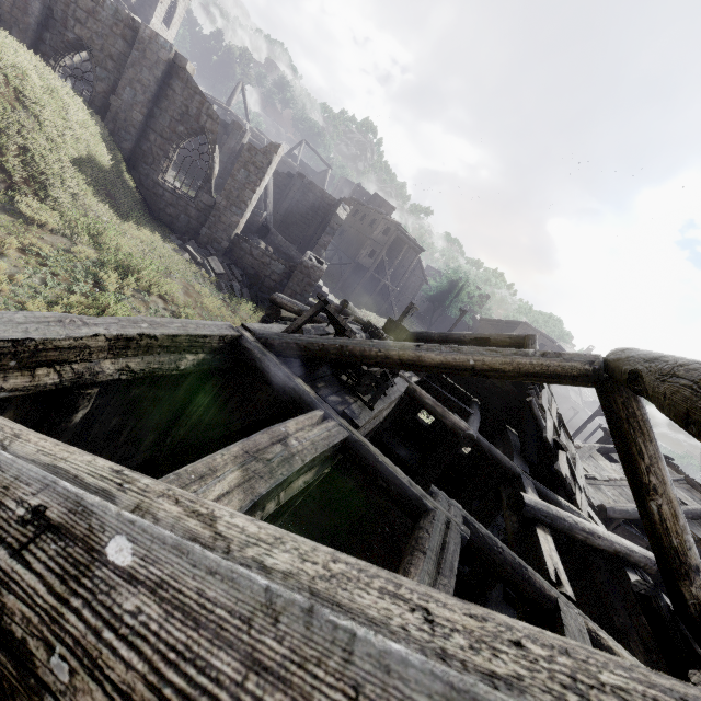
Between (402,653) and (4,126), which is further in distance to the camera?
(4,126)

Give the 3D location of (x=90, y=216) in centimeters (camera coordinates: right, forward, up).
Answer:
(-907, 1223, 468)

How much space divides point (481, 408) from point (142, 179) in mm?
18101

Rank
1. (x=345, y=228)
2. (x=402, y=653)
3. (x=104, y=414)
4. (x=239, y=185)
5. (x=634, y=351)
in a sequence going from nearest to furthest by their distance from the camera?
(x=402, y=653)
(x=634, y=351)
(x=104, y=414)
(x=239, y=185)
(x=345, y=228)

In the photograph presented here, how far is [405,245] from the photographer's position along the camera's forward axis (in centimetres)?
3959

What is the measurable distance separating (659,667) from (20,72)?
19.9 meters

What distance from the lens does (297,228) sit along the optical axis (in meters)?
35.5

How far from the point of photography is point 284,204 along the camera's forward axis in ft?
112

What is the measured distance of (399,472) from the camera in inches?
205

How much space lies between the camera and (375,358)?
527 centimetres

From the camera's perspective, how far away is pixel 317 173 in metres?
51.0

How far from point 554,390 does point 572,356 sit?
68462mm

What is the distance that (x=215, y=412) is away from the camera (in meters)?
7.61

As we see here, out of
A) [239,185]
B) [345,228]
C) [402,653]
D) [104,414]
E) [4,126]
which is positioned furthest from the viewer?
[345,228]

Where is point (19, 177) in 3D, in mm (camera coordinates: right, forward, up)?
(-9571, 10125, 4983)

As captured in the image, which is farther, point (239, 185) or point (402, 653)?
point (239, 185)

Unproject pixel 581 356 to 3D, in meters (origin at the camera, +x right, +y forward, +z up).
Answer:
(2.87, 4.36, -0.07)

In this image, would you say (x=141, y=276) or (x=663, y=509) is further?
(x=141, y=276)

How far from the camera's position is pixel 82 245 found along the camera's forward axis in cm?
1066

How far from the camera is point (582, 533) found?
7.26 metres

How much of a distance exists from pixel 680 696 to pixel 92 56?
21890 millimetres

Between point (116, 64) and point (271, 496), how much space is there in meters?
19.6

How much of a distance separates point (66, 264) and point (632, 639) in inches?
605
